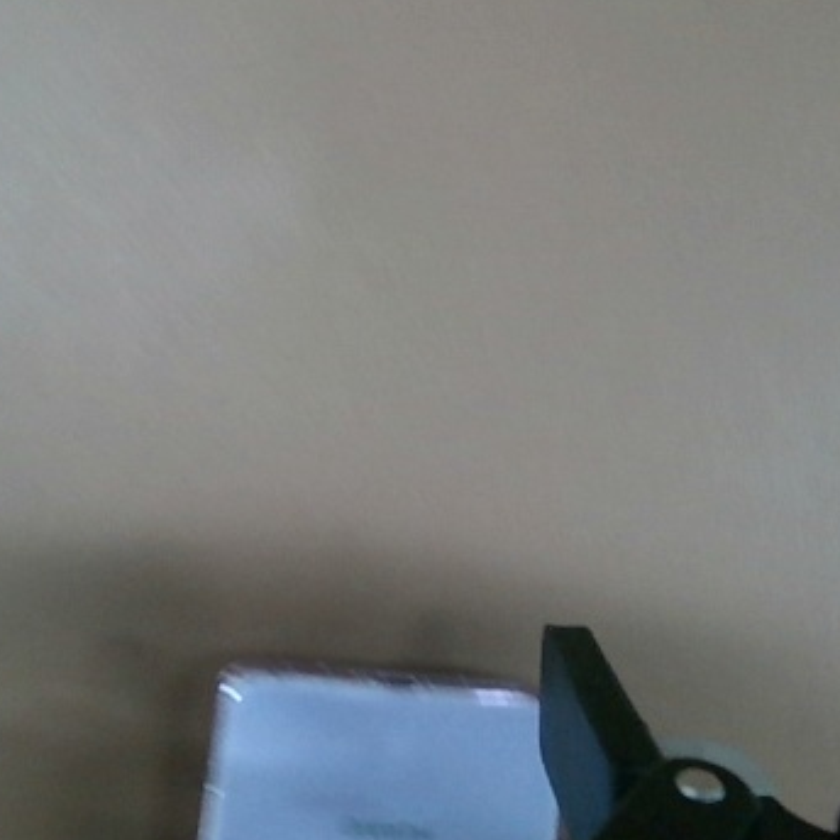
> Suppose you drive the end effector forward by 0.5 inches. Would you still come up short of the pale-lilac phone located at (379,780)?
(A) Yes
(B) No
A
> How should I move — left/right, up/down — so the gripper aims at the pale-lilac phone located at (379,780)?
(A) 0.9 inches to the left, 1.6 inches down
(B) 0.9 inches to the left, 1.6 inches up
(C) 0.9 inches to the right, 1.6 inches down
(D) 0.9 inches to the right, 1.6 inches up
C
